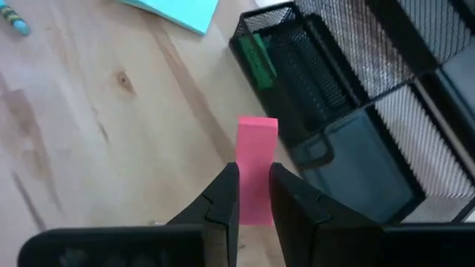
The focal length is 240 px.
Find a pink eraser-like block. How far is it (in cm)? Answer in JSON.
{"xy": [256, 141], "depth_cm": 10.7}
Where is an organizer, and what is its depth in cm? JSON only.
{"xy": [304, 49], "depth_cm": 22.5}
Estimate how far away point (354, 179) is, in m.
0.211
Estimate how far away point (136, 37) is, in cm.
19.1
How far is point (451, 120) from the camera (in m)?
0.256
